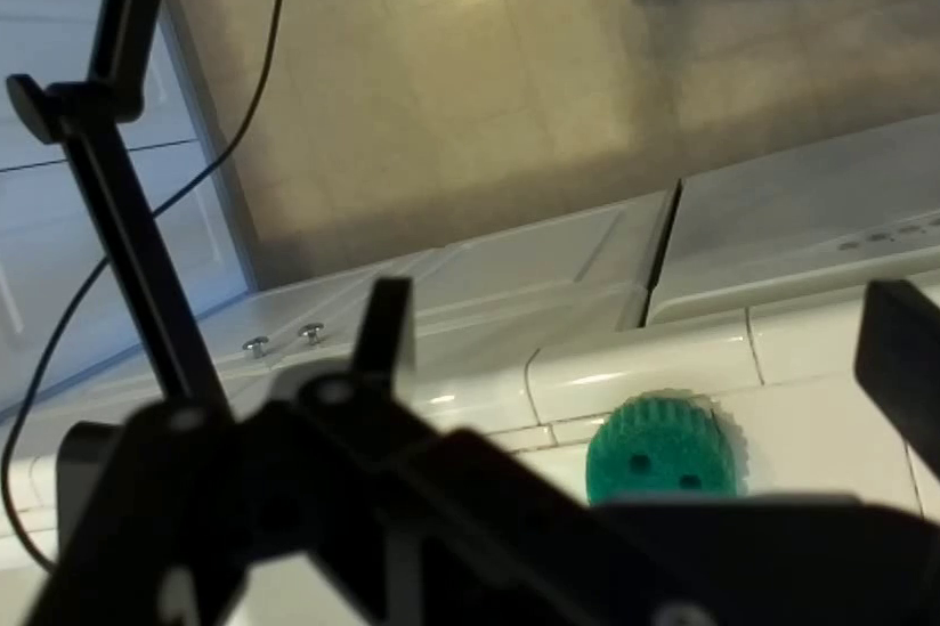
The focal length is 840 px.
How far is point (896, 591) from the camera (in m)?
0.083
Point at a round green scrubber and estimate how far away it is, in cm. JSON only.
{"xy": [661, 449], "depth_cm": 54.5}
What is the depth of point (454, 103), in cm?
159.8
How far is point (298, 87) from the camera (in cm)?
169.3
